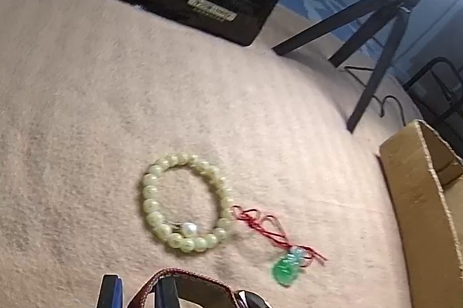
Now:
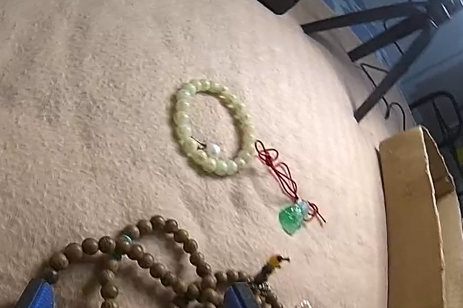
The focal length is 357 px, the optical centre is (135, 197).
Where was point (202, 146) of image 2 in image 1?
[177, 228]
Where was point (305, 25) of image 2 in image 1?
[278, 47]
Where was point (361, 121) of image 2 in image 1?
[354, 131]
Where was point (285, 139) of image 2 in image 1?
[269, 187]
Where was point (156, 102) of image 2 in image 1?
[122, 196]
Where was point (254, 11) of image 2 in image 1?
[218, 53]
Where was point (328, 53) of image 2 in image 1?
[308, 69]
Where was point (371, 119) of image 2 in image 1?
[365, 124]
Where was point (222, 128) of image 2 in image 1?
[197, 200]
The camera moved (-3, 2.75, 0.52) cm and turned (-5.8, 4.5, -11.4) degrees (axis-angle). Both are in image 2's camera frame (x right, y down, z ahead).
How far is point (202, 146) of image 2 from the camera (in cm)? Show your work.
Match in image 1: (177, 228)
Lens distortion: small
With the camera's turn undone = (177, 228) rotated by (5.8, -4.5, 11.4) degrees = (146, 197)
Shift in x = 146 - 202 = -56 px
Pixels from centre = 146 - 135 = 11 px
Depth = (focal length * move right - pixels from centre * move ahead) / shift = (357 * (-3) - 11 * 0.52) / (-56) = (-1071 - 5.72) / (-56) = -1076.72 / (-56) = 19.2 cm
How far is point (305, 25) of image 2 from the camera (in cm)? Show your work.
Match in image 1: (278, 47)
Lens distortion: too large to triangulate
Depth ~ 34.3 cm
